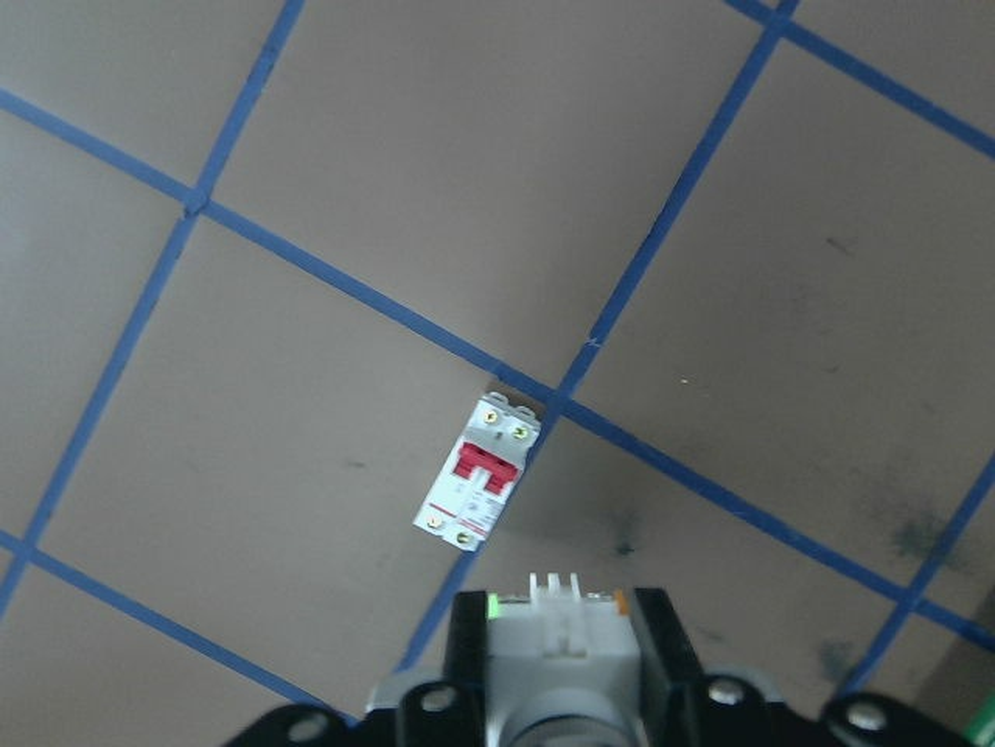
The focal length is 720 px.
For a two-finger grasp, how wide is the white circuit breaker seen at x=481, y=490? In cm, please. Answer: 3.6 cm.
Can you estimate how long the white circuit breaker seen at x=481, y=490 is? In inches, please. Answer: 3.2 in.
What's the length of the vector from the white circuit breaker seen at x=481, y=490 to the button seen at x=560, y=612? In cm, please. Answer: 21.4 cm.
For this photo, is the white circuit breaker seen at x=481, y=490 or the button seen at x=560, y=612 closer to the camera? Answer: The button.
